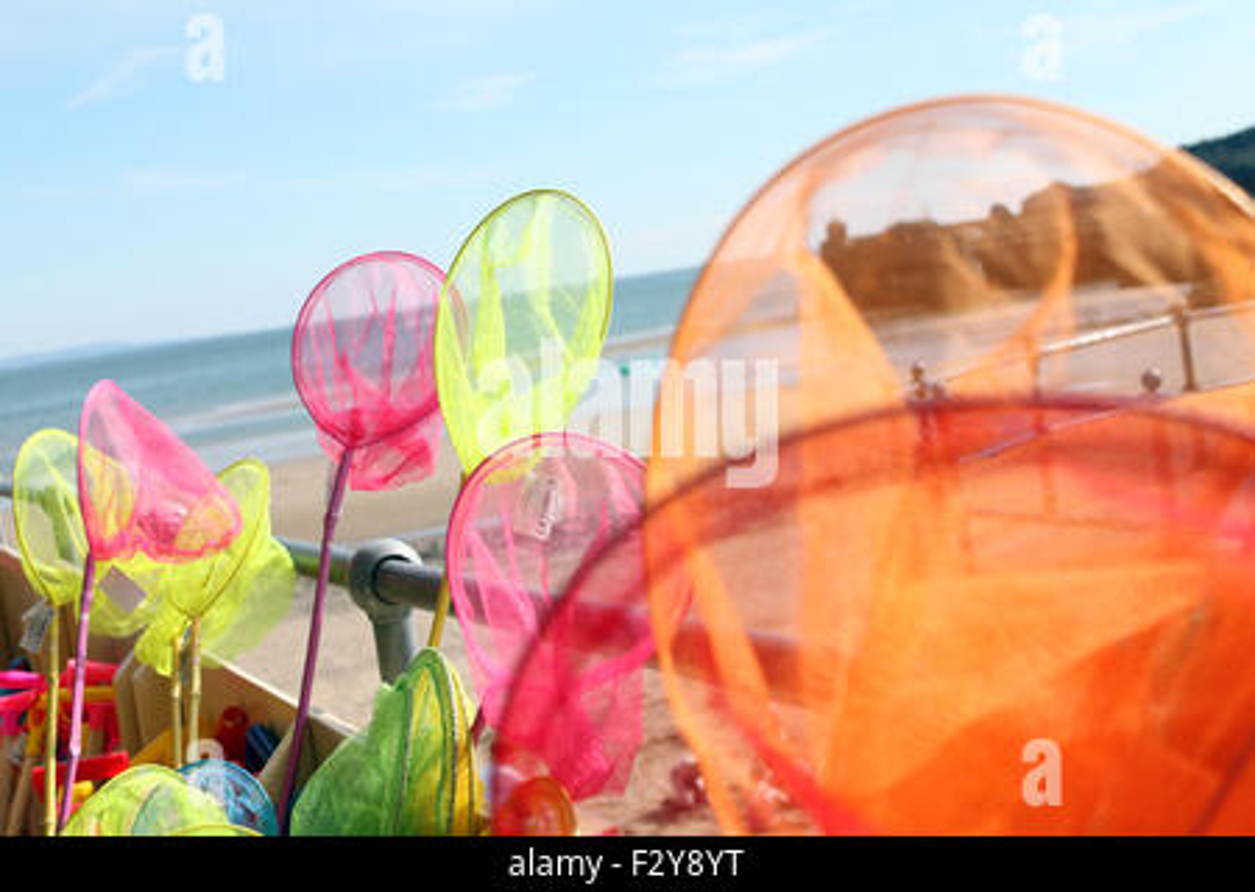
Set the gripper width for the pink fishing net near (x=522, y=589): how wide is it?

0.18 metres.

Can I get the width of the green fishing net near (x=520, y=321)?

0.18 metres.

